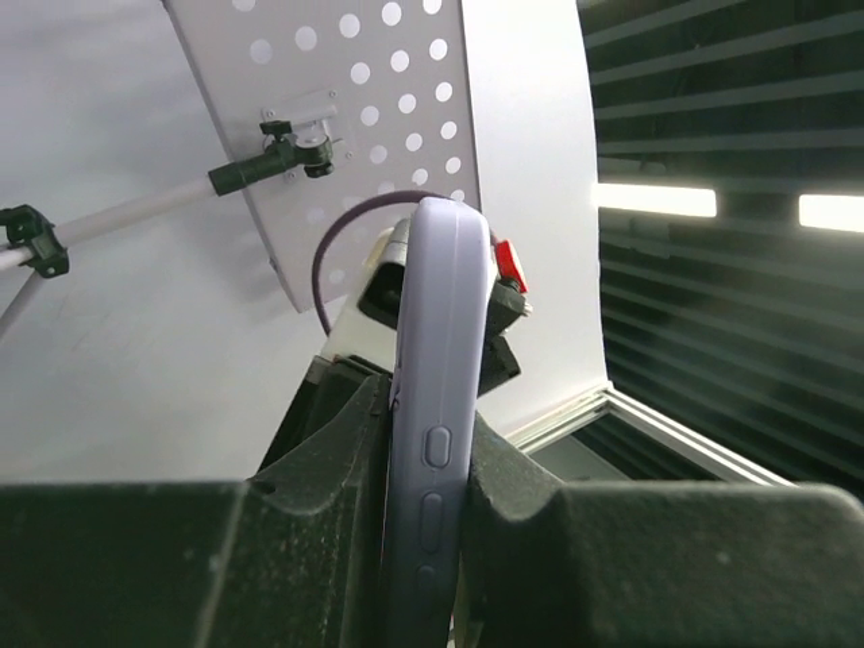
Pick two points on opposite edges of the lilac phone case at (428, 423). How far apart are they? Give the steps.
True size ~ 1.2 cm
Edges: (394, 419), (473, 429)
Size in pixels = sqrt((473 - 394)**2 + (429 - 419)**2) = 80 px
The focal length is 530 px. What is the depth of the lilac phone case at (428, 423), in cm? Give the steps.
Distance = focal length * true size / size in pixels = 530 * 1.2 / 80 = 8.0 cm
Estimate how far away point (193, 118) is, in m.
0.626
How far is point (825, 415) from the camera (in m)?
2.128
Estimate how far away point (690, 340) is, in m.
2.622
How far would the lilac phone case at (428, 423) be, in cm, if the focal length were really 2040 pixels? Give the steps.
Distance = focal length * true size / size in pixels = 2040 * 1.2 / 80 = 30.6 cm
